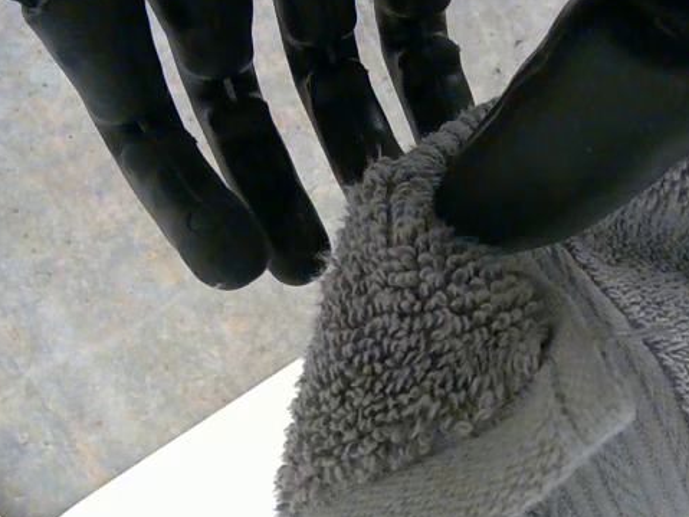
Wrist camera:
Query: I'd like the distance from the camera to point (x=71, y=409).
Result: The z-distance from the camera to point (x=71, y=409) is 564 mm.
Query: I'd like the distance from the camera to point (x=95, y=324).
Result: The z-distance from the camera to point (x=95, y=324) is 561 mm.
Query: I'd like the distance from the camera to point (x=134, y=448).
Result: The z-distance from the camera to point (x=134, y=448) is 578 mm.
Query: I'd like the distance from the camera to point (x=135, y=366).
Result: The z-distance from the camera to point (x=135, y=366) is 572 mm.
